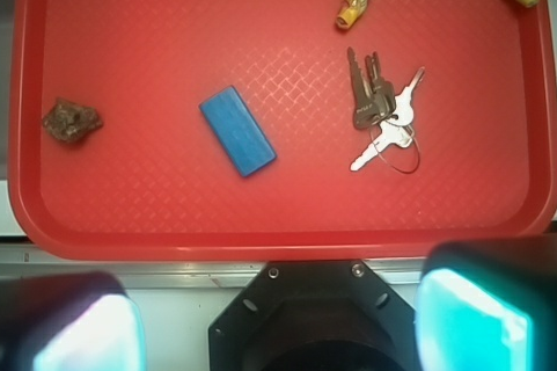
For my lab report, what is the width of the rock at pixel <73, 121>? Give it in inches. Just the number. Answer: 1.4
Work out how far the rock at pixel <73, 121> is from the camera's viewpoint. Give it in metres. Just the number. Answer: 0.261
